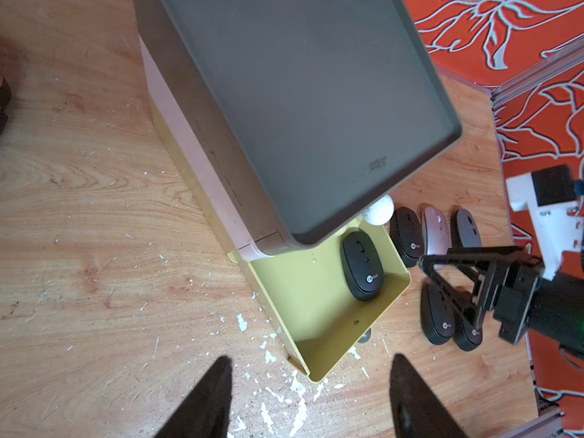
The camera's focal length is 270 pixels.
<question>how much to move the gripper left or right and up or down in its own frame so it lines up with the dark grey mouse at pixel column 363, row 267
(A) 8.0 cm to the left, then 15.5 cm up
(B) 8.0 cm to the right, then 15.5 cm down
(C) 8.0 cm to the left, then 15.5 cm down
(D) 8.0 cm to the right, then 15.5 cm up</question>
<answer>B</answer>
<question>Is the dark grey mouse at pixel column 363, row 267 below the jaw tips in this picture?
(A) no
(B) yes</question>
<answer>A</answer>
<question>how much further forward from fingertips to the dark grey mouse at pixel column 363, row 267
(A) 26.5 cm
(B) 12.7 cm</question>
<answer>A</answer>
